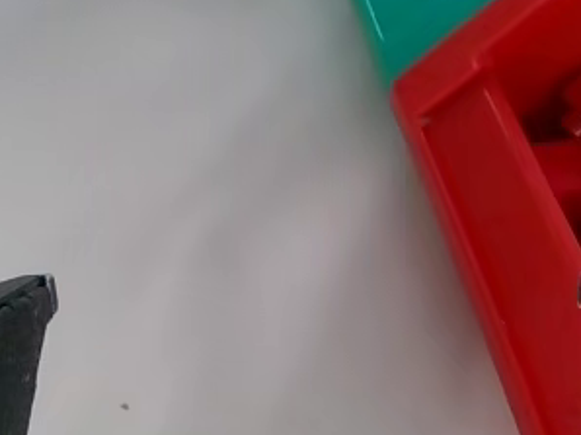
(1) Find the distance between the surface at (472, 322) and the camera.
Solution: 20 centimeters.
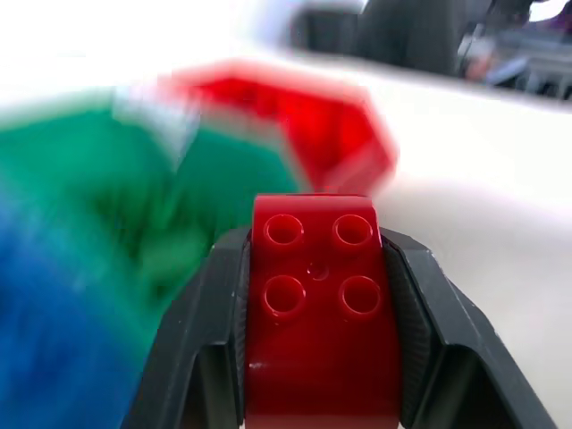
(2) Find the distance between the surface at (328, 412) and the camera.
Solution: 7 centimeters.
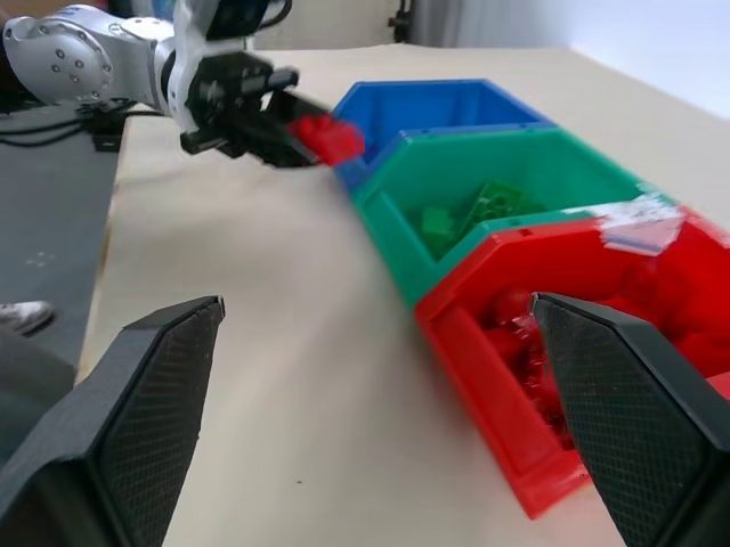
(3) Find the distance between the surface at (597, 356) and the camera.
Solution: 8 centimeters.
